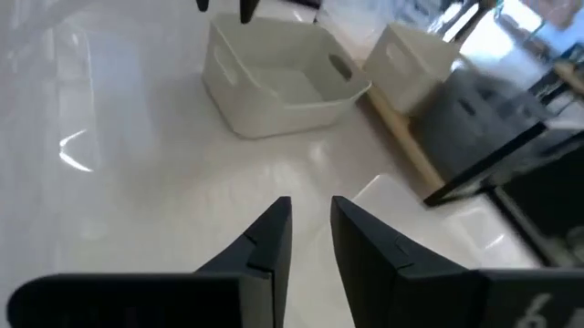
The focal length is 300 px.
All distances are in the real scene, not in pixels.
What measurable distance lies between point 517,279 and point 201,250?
0.813ft

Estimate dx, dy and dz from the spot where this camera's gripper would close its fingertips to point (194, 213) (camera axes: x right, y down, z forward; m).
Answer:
(-0.099, 0.026, 0.162)

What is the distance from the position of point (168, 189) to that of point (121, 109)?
0.353 ft

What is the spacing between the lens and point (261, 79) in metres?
0.449

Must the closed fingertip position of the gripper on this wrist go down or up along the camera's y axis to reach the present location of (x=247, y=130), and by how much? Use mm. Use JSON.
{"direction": "up", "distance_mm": 58}

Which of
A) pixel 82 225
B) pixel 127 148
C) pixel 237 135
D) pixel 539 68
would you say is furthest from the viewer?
pixel 539 68

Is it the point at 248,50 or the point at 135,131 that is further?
the point at 248,50

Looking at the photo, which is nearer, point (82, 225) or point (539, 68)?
point (82, 225)

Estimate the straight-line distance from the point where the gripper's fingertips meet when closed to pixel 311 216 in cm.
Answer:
22.2

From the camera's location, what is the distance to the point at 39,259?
20.3cm

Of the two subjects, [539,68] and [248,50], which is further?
[539,68]

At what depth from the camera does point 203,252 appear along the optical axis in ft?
0.830

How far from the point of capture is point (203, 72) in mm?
385

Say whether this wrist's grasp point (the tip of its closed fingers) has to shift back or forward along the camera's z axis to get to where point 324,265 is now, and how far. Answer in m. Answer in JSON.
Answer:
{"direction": "forward", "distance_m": 0.186}

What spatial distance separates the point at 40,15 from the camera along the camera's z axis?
0.342 m

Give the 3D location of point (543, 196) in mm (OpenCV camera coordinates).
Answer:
(1903, 240, 2234)

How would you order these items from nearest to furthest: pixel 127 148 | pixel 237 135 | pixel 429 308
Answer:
pixel 429 308 < pixel 127 148 < pixel 237 135

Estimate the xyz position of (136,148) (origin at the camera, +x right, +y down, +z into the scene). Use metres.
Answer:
(-0.150, -0.015, 0.287)

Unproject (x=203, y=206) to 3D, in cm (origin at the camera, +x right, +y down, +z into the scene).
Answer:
(-8.3, 3.9, 28.0)

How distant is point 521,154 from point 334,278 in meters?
0.280

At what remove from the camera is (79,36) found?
34.7 cm

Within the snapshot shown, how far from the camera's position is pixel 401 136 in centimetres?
44.4

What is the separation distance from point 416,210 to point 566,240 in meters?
2.600

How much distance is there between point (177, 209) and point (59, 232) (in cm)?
8.5

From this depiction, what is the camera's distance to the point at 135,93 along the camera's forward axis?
1.083ft

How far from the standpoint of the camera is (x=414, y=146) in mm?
434

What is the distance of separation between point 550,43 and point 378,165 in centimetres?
427.3
